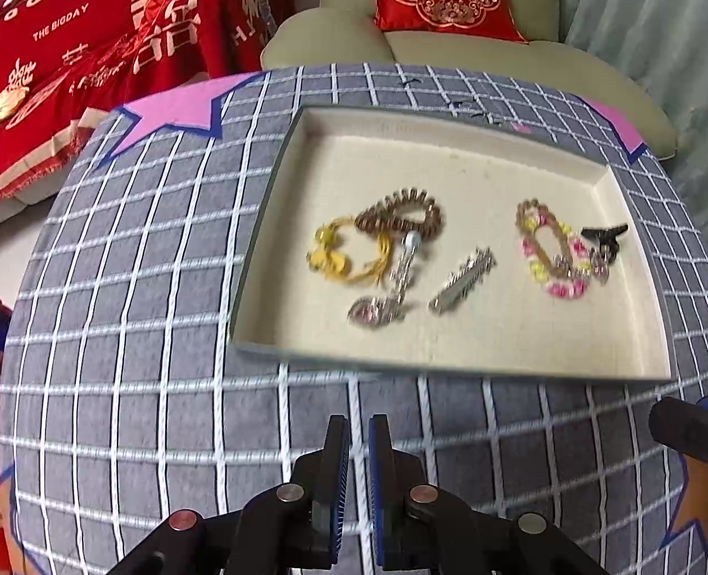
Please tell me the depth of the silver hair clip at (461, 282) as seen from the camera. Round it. Close to 21 centimetres.
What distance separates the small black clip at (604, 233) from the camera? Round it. 22 centimetres from the camera.
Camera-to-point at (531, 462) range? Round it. Close to 17 centimetres.
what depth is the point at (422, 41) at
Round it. The depth is 66 centimetres.
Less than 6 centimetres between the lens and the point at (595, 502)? No.
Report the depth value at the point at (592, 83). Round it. About 60 centimetres.
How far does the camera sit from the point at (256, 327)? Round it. 19 centimetres.
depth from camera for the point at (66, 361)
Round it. It's roughly 19 centimetres from the lens.
